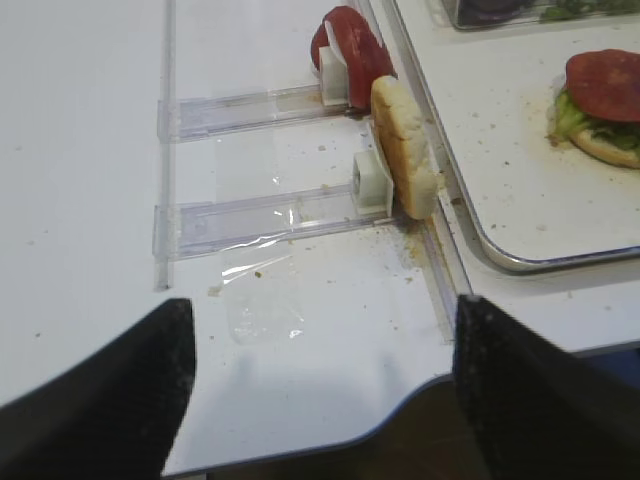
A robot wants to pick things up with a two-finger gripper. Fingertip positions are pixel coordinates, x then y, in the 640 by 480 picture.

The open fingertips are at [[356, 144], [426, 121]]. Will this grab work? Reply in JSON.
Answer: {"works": true}

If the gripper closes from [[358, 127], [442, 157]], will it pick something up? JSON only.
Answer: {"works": true}

